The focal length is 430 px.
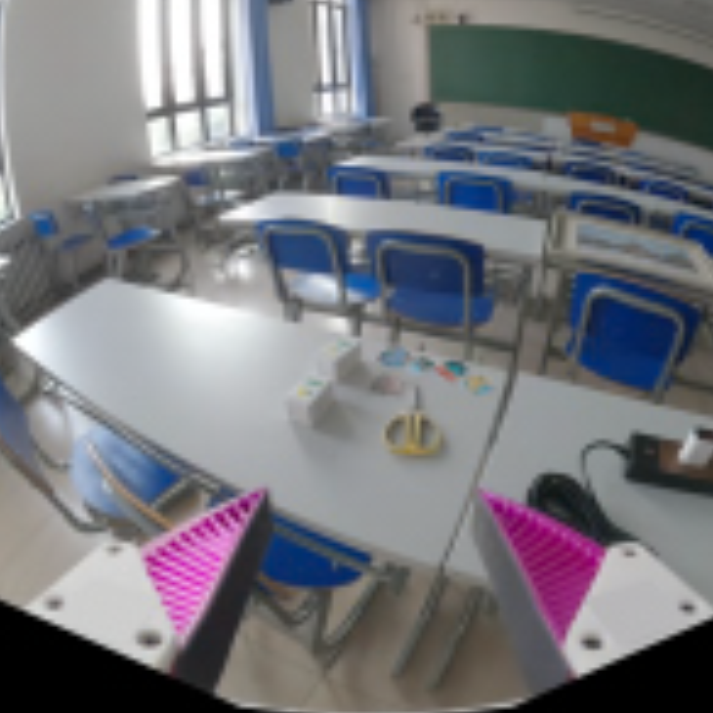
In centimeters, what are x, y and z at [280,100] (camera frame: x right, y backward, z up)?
(-95.6, -445.5, 308.3)

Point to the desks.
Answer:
(222,378)

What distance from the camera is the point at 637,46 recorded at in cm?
391.5

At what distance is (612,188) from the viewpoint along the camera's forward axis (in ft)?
6.482

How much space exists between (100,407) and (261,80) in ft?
14.982

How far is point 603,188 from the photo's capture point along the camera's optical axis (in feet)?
6.435

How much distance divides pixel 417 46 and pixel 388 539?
727.7 cm

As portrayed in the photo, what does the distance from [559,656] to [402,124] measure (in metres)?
7.466

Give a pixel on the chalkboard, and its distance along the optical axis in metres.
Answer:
(588, 75), 4.607 metres

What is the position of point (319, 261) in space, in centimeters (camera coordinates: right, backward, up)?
(-12.7, -143.2, 32.4)

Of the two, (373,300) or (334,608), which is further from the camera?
(373,300)

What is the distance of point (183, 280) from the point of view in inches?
113.71

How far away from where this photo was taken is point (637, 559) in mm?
79

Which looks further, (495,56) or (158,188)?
(495,56)

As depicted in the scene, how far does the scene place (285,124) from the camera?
4693 millimetres

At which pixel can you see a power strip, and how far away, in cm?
(691, 466), 45.4 cm

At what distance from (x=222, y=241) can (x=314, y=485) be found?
142.57 inches

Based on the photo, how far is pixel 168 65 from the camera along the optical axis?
3.167 m

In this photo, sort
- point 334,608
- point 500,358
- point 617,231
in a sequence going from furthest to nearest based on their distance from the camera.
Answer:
point 500,358 → point 617,231 → point 334,608

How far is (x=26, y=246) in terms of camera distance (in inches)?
96.48
